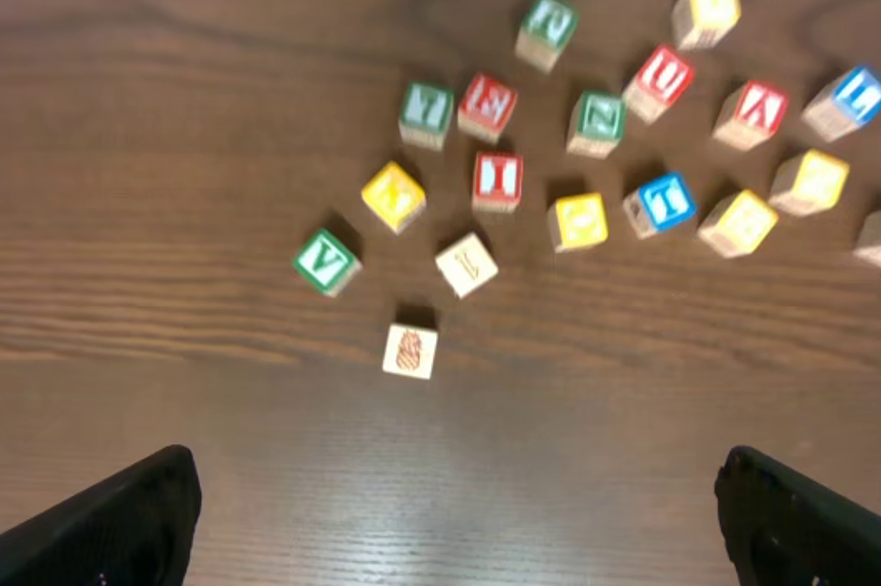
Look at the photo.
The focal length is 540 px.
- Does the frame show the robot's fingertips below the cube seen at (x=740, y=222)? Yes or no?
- Yes
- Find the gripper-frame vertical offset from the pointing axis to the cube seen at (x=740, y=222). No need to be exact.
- 45 millimetres down
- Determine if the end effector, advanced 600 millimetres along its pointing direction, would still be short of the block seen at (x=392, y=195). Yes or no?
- No
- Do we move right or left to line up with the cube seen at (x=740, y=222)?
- Right
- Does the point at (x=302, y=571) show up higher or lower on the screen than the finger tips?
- Lower
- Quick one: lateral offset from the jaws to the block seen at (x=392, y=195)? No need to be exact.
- 39 millimetres to the left
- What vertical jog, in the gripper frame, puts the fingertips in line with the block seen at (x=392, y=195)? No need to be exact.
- 28 millimetres down
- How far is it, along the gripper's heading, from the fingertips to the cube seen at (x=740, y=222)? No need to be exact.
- 264 millimetres
